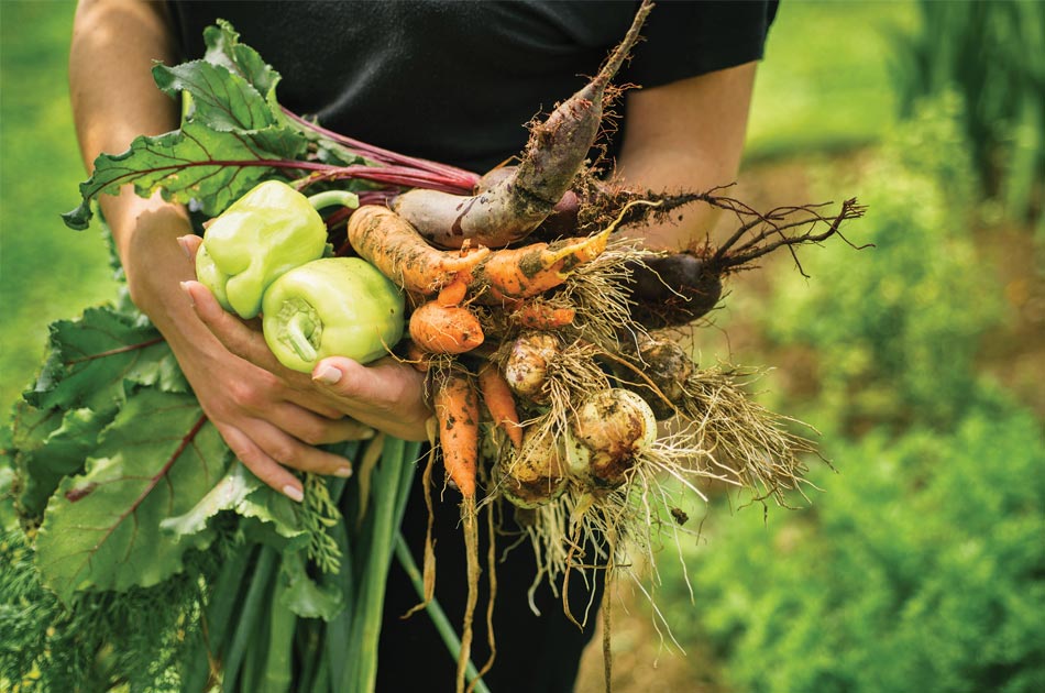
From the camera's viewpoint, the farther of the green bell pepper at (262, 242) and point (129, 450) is point (129, 450).
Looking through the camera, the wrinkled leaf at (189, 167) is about 727 millimeters away.
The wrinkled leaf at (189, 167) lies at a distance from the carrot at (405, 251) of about 140 millimeters.
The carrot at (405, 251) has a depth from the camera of 688 millimeters.
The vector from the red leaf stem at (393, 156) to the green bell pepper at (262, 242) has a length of 115 millimeters.
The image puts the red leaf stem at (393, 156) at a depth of 755 millimeters.
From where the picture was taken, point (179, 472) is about 786 millimeters away.
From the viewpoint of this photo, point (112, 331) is 788 millimeters away.
